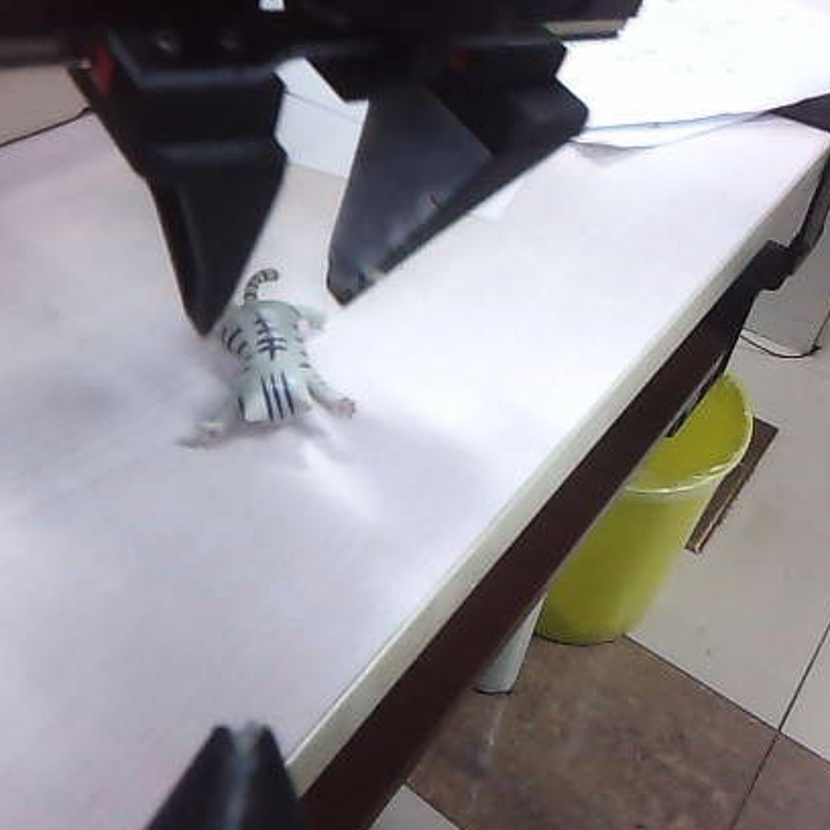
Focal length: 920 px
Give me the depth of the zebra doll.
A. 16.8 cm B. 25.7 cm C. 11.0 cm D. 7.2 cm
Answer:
B
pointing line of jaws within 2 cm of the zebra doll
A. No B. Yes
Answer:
A
